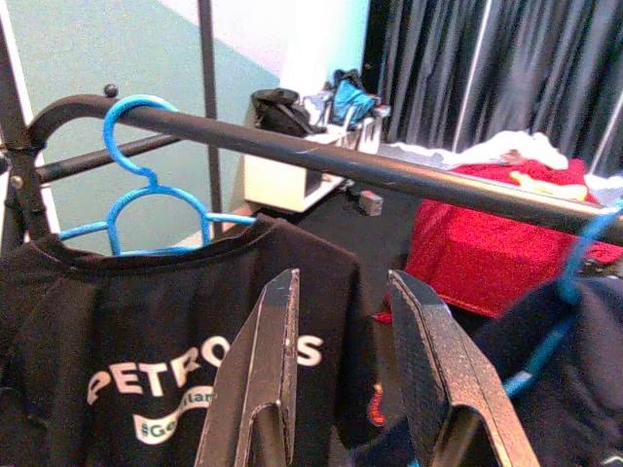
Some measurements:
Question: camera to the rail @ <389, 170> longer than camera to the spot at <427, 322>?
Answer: Yes

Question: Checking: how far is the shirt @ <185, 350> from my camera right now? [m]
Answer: 0.331 meters

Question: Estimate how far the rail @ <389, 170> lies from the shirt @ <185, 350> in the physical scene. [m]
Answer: 0.236 meters

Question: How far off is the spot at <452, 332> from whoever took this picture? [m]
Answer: 0.081 meters

